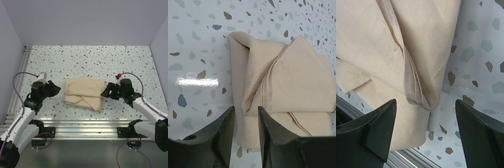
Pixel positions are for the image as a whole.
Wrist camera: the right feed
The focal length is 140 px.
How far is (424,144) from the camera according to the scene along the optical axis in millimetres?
264

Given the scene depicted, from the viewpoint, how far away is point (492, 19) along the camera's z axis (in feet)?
0.501

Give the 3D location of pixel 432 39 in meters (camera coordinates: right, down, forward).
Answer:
(0.013, -0.046, 0.141)

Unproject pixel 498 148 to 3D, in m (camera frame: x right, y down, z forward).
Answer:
(0.035, 0.029, 0.059)

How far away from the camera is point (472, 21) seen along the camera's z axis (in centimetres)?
16.7

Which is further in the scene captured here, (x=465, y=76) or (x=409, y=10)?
(x=465, y=76)

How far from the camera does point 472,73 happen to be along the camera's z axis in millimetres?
179

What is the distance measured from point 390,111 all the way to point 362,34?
12.2cm

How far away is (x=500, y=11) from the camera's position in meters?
0.146

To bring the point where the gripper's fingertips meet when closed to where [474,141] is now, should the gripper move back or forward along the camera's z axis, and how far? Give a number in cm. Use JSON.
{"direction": "back", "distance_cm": 6.0}

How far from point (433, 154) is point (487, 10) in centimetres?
24.3

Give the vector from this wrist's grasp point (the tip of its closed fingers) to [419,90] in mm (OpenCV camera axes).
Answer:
(-7, -13, 5)

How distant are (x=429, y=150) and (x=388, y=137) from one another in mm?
165

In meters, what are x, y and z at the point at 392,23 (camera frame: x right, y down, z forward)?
(-0.029, -0.064, 0.148)

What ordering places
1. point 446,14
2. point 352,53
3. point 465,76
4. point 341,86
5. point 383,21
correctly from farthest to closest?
point 341,86
point 352,53
point 465,76
point 383,21
point 446,14

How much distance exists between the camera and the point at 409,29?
0.491ft

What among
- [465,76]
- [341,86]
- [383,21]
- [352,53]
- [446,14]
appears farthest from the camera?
[341,86]

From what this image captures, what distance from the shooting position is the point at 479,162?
8.1 centimetres

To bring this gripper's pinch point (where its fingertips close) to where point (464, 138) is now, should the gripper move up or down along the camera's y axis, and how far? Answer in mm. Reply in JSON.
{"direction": "down", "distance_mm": 25}

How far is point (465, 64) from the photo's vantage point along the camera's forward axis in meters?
0.183

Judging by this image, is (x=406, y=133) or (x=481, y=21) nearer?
(x=481, y=21)

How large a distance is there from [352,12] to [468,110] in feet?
0.627

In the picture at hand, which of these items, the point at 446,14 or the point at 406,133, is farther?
the point at 406,133

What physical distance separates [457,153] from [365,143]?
0.607ft

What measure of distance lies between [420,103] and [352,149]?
9.7 cm

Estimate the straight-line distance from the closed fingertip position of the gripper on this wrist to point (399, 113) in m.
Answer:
0.066

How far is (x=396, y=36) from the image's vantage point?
5.83 inches
